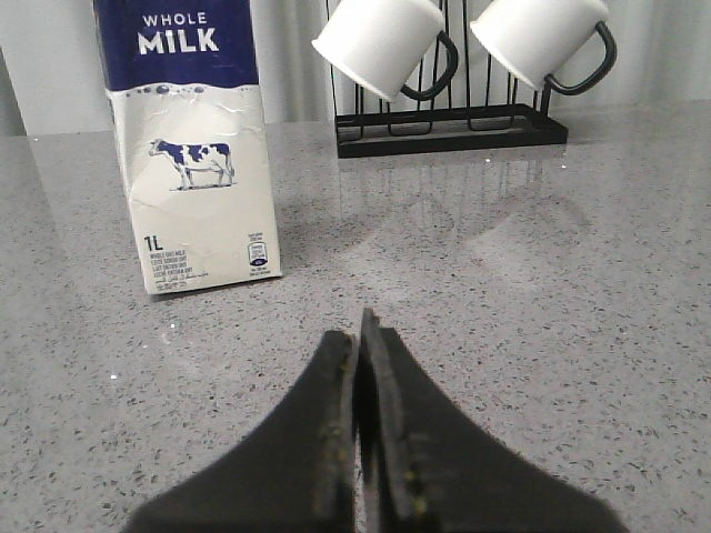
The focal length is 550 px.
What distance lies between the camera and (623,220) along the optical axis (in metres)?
0.372

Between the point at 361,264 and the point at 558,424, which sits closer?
the point at 558,424

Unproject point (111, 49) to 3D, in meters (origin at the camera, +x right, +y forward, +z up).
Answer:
(-0.111, 0.251, 0.089)

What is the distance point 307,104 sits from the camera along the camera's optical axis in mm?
698

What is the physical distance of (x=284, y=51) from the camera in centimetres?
66.8

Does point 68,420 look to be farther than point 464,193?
No

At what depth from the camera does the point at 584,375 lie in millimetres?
232

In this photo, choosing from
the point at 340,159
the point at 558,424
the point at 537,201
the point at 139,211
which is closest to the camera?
the point at 558,424

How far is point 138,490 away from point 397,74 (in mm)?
390

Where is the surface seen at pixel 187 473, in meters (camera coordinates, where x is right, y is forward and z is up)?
(-0.060, 0.196, -0.082)

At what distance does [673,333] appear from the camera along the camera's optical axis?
0.255m

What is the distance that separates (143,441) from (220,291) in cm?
11.2

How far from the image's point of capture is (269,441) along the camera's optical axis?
6.7 cm

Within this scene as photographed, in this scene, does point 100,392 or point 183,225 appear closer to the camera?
point 100,392

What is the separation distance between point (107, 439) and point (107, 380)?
0.126ft

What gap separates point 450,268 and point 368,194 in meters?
0.140

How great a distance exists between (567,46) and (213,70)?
0.344 meters

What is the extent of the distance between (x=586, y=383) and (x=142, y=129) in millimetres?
231

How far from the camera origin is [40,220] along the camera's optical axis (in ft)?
1.410

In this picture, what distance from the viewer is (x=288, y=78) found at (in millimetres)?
681

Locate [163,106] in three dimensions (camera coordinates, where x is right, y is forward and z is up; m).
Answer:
(-0.092, 0.265, 0.067)

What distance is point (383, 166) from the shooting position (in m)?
0.512

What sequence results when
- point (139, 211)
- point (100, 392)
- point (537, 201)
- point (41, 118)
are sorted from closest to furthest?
point (100, 392)
point (139, 211)
point (537, 201)
point (41, 118)
